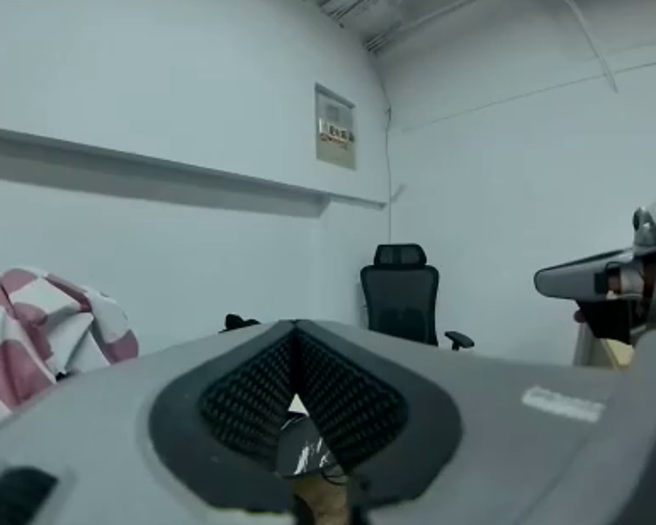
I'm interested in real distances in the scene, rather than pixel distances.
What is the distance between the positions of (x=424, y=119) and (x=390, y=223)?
889 mm

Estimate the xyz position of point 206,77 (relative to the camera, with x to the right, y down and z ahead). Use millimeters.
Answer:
(-528, -812, 856)

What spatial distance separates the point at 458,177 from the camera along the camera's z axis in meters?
1.737

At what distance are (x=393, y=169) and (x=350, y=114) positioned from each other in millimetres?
585

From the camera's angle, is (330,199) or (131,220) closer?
(131,220)

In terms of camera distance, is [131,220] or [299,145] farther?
[299,145]

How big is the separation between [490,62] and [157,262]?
2.476 meters

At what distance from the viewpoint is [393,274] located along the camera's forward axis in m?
1.736

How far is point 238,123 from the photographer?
3.341 feet

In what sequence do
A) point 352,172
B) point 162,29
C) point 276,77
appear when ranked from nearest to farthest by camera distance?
point 162,29 < point 276,77 < point 352,172

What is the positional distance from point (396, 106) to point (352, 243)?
127.7 cm

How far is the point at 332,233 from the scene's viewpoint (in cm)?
166.1

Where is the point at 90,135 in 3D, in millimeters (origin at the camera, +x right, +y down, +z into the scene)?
(-808, -399, 574)

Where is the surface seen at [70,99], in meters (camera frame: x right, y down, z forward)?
(-0.874, -0.513, 0.485)

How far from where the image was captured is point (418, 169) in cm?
191.3

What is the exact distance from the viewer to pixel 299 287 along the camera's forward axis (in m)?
1.612

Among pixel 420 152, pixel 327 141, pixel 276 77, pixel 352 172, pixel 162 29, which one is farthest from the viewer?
pixel 420 152

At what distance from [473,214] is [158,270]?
1922mm

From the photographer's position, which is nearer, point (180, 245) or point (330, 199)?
point (180, 245)

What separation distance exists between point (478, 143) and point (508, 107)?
0.335 m

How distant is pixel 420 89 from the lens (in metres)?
1.786

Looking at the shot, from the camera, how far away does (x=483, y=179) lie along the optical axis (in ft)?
5.341

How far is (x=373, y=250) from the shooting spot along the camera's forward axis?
6.607 feet
